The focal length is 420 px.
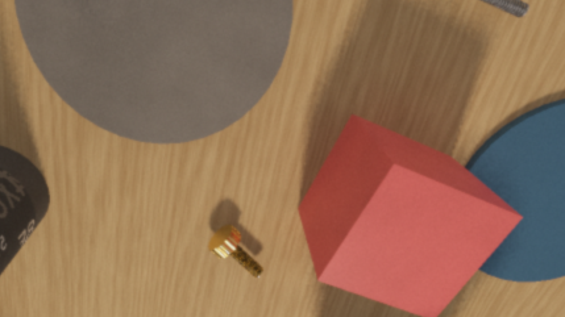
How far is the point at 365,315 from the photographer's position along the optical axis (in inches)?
8.41

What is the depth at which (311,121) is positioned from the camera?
0.551 ft

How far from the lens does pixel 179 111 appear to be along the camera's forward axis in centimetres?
15.6

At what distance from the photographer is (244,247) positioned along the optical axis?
0.189 meters

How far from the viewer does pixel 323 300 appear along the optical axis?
0.679ft

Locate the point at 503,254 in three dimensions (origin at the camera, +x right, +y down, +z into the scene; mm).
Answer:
(99, 44, 201)

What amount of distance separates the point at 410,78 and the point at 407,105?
1.1 cm

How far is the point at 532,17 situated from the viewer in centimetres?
16.2

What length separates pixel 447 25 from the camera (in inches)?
6.27

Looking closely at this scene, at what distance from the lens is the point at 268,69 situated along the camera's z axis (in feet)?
0.504

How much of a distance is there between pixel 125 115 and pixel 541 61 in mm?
156

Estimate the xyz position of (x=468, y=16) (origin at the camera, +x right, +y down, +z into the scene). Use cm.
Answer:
(6.5, -5.0, 15.9)
